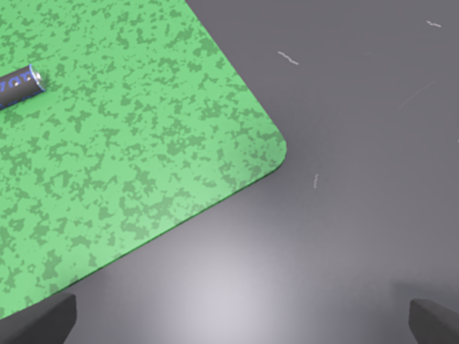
Operator: How far is point (430, 215) from my fingertips? (in centimetres) Roughly is fine.
Robot: Roughly 9 centimeters.
Operator: How far is point (12, 32) from my fingertips? (in centimetres) Roughly is fine.
Robot: Roughly 20 centimeters.
